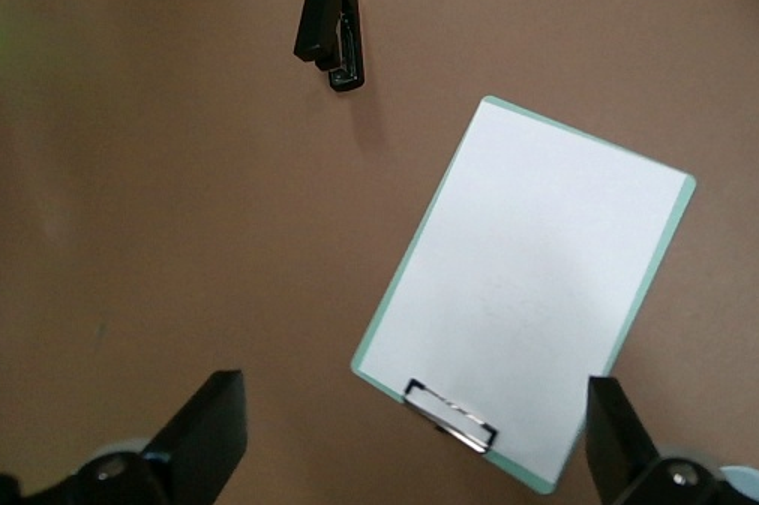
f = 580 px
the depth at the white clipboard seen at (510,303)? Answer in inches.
21 in
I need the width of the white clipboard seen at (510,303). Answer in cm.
22 cm
